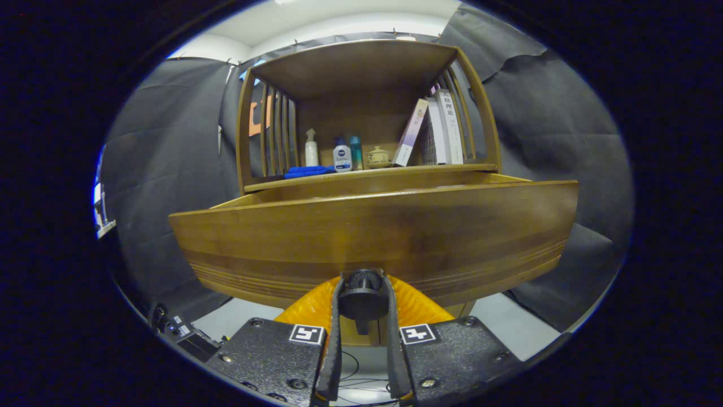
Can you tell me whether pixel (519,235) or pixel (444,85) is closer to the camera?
pixel (519,235)
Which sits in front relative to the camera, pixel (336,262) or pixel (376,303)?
pixel (376,303)
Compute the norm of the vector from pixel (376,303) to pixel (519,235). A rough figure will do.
~151 mm
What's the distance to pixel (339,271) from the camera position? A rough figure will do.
~141 mm
